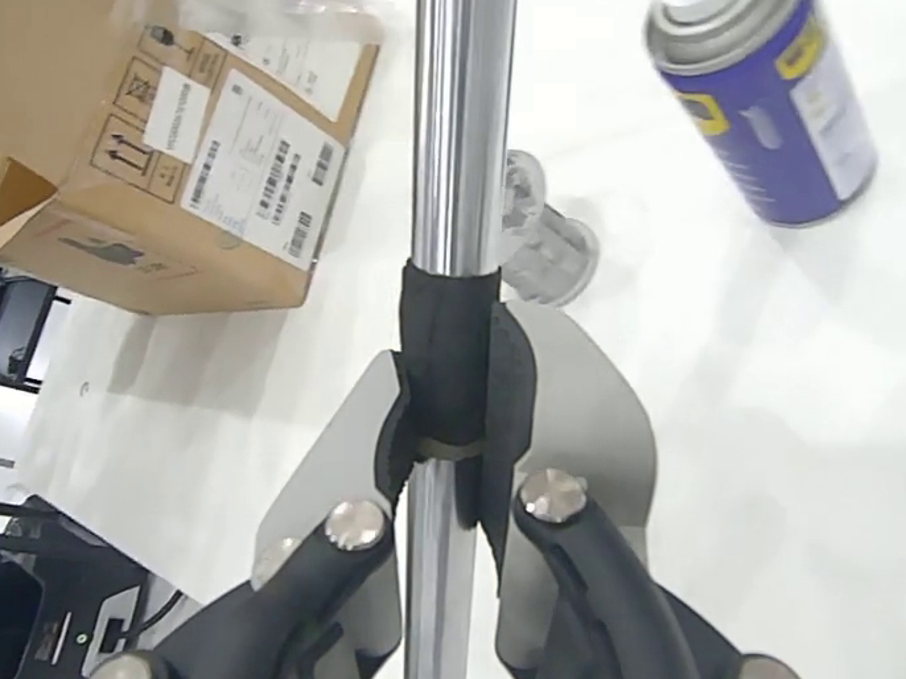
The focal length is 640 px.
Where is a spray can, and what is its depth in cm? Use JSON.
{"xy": [734, 31], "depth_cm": 15.9}
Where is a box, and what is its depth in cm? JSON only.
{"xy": [106, 151], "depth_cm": 33.8}
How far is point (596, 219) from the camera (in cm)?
29.2
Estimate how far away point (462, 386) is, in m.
0.114
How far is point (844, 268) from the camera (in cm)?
21.4
